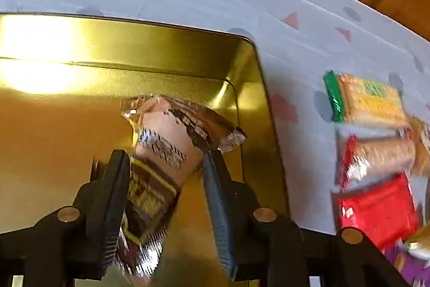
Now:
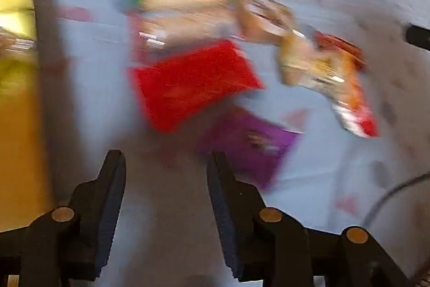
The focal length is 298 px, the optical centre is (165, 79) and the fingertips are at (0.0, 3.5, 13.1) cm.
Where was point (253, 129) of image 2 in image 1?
[416, 277]
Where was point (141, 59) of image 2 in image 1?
[343, 185]
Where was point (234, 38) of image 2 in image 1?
[407, 171]
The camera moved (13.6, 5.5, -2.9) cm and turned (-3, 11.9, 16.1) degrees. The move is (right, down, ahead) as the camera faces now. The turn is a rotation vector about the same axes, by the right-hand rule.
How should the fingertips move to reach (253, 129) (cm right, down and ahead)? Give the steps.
Match in image 1: (416, 277)
Lens distortion: too large to triangulate
Depth ≈ 20.4 cm
Right of the camera ≈ 6.2 cm
Down from the camera ≈ 3.6 cm
From the fingertips = (right, down, depth) − fingertips = (6.2, 3.6, 20.4) − (0.0, 3.5, 13.1) = (6.2, 0.1, 7.3) cm
Between the fingers? no
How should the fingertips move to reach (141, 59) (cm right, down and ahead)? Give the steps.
Match in image 1: (343, 185)
Lens distortion: too large to triangulate
Depth ≈ 24.8 cm
Right of the camera = (x − centre x) × depth ÷ focal length = (141 − 165) × 24.8 ÷ 298 = -2.0 cm
Down from the camera = (y − centre y) × depth ÷ focal length = (59 − 79) × 24.8 ÷ 298 = -1.7 cm
From the fingertips = (right, down, depth) − fingertips = (-2.0, -1.7, 24.8) − (0.0, 3.5, 13.1) = (-2.0, -5.2, 11.7) cm
Between the fingers? no
